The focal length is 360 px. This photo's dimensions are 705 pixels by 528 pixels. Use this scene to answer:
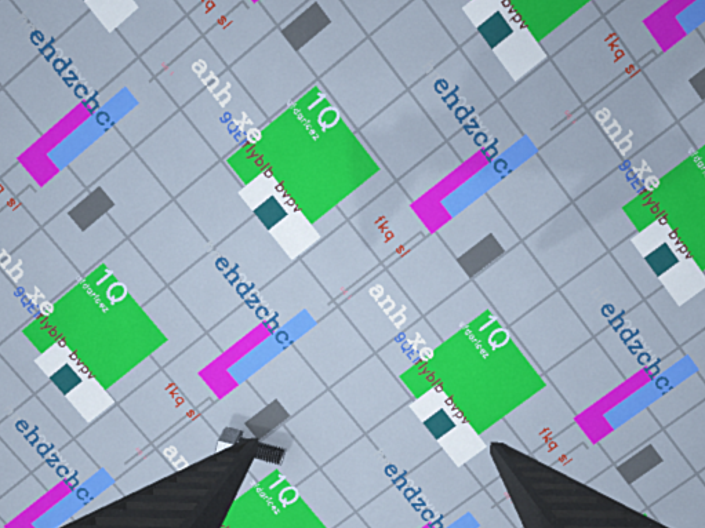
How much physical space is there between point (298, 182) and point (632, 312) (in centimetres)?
20.5

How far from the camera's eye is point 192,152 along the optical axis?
8.38 inches

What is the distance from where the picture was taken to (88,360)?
0.222 m

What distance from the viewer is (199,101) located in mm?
211

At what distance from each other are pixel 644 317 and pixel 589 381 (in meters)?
0.048

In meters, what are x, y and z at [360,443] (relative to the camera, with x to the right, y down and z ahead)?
(0.006, 0.108, 0.213)

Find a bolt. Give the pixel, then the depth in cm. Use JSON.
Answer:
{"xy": [264, 452], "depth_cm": 20.6}

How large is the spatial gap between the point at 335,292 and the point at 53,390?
0.180 meters

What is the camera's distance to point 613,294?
0.200 metres

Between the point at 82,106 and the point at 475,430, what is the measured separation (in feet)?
0.957

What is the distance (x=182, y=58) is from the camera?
21.1 centimetres

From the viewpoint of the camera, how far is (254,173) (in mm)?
211

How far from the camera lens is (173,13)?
0.691 ft

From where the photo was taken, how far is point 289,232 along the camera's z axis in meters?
0.211

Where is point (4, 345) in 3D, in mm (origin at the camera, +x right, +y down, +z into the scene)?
(-205, 49, 225)
